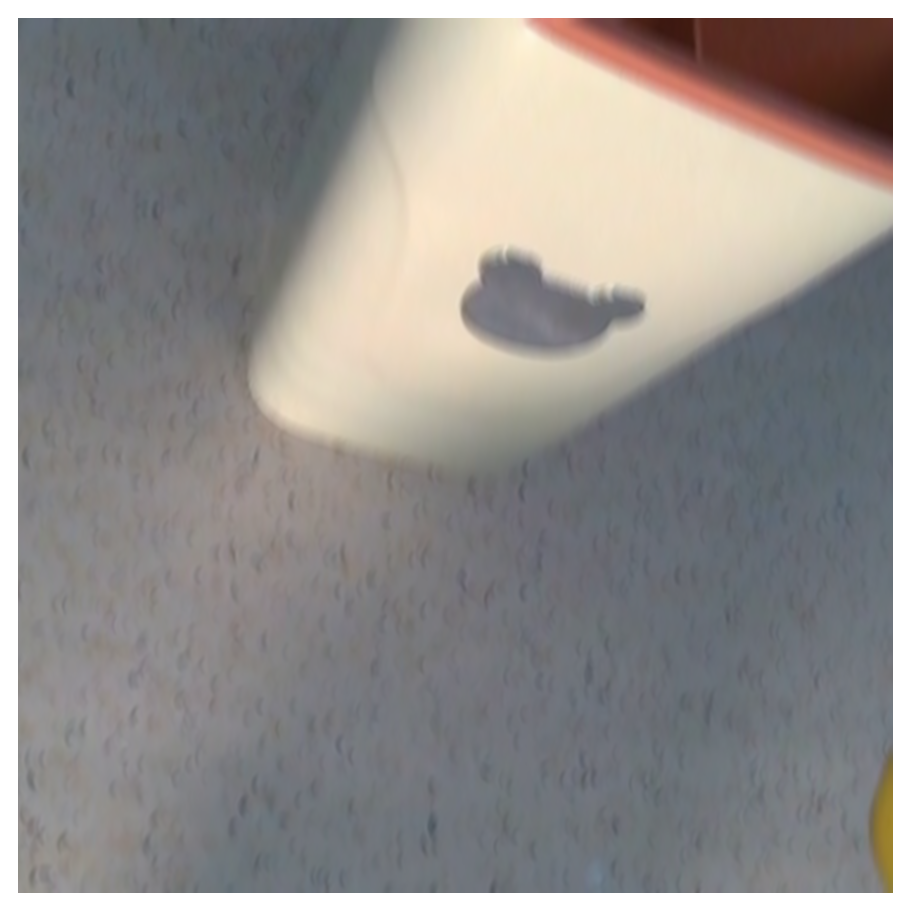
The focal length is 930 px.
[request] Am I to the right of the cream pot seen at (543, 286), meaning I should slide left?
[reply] No
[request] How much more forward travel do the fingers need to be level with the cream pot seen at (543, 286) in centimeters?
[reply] 16.7 cm
